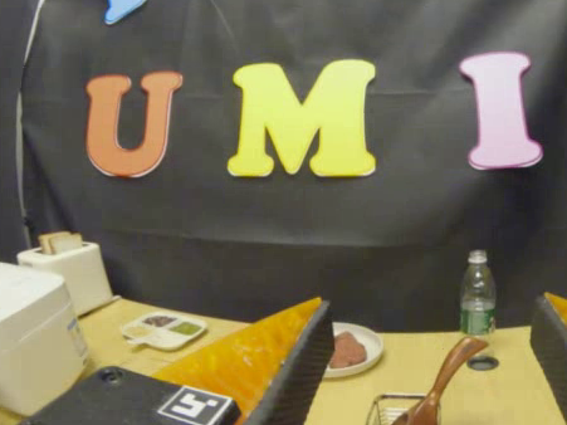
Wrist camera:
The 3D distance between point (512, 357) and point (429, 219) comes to 40.9 cm.
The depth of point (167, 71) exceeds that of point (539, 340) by 90.3 cm.
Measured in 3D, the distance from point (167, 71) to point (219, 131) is 26.2 cm.
